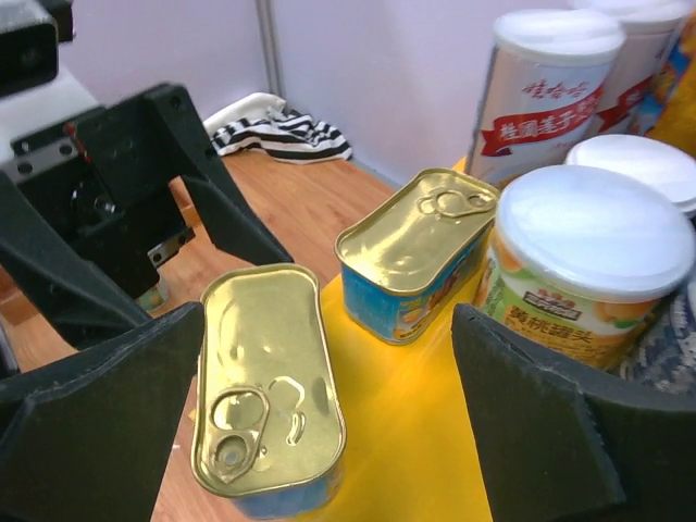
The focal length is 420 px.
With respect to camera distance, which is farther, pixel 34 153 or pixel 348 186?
pixel 348 186

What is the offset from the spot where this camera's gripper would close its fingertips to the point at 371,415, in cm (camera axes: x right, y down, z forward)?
(1.9, 5.7, 5.6)

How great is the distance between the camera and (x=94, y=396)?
0.277ft

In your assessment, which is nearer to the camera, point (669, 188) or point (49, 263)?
point (49, 263)

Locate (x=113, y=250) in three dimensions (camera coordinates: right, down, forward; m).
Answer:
(-0.127, -0.004, 0.230)

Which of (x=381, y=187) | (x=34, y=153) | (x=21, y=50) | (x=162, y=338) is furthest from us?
(x=381, y=187)

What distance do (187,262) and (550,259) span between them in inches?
27.34

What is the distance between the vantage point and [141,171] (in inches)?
8.99

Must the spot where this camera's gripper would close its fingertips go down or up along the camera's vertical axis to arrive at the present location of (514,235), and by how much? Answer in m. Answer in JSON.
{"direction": "up", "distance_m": 0.029}

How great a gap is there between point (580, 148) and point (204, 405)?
0.225 metres

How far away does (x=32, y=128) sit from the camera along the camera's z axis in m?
0.196

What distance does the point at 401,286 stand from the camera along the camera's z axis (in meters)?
0.197

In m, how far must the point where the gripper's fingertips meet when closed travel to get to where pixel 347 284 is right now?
0.073

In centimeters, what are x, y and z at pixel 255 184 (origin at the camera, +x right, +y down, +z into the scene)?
(-19.2, -15.8, 90.6)

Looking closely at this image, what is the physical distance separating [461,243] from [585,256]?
6.8 centimetres

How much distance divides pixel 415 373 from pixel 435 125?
0.629m

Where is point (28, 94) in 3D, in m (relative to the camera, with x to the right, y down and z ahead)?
(-0.148, -0.077, 0.196)

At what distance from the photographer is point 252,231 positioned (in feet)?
0.772

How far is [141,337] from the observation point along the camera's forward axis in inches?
4.27

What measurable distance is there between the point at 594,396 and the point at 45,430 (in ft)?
0.302

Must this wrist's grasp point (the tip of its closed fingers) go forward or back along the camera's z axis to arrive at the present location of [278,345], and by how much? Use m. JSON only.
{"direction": "forward", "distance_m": 0.028}

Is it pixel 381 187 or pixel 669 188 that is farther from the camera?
pixel 381 187

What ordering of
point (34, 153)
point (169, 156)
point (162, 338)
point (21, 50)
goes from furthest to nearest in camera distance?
point (169, 156)
point (34, 153)
point (21, 50)
point (162, 338)

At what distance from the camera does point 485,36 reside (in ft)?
1.984

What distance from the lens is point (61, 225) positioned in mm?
211

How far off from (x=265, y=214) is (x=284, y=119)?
1.123ft

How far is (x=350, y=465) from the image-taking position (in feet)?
0.621
